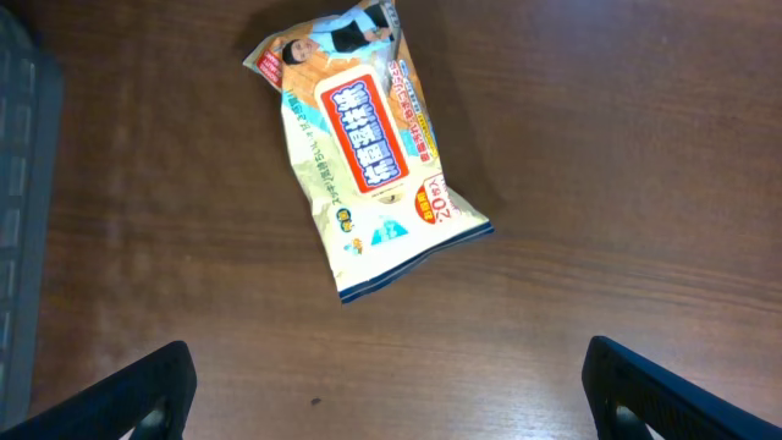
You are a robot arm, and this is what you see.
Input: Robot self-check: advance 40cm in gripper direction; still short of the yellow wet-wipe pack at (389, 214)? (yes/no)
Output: no
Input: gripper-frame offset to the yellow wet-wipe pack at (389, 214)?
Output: 0.2cm left, then 6.4cm down, then 21.8cm forward
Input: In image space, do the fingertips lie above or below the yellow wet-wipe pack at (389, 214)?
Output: below
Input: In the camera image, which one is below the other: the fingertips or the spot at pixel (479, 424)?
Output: the spot at pixel (479, 424)
